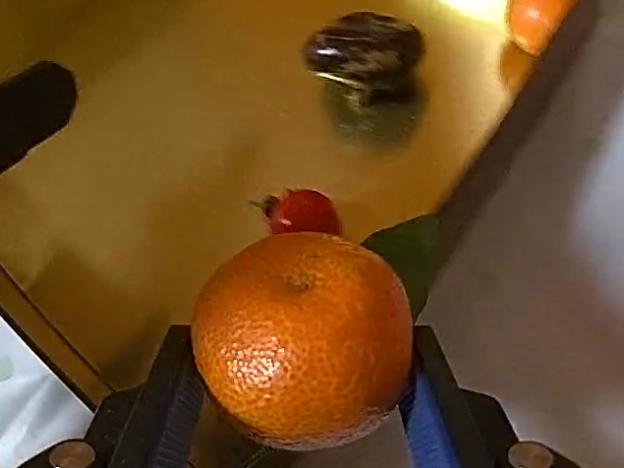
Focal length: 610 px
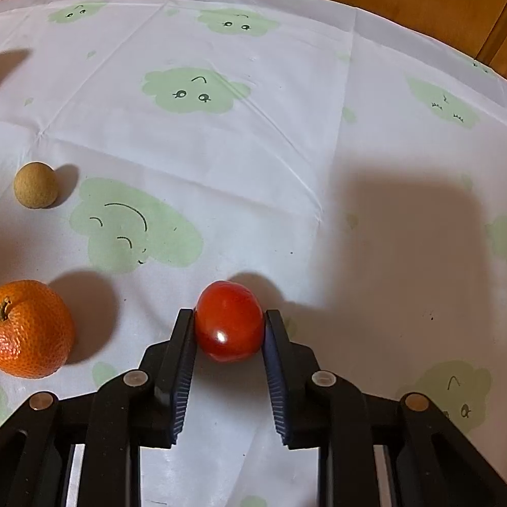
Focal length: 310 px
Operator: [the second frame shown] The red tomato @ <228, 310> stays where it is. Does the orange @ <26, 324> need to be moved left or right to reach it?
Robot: Right.
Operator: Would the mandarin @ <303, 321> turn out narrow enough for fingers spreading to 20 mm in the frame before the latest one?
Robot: No.
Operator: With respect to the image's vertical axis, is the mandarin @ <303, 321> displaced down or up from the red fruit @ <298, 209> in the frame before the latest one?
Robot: Down.
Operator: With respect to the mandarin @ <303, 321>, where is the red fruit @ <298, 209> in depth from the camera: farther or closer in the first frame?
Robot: Farther.
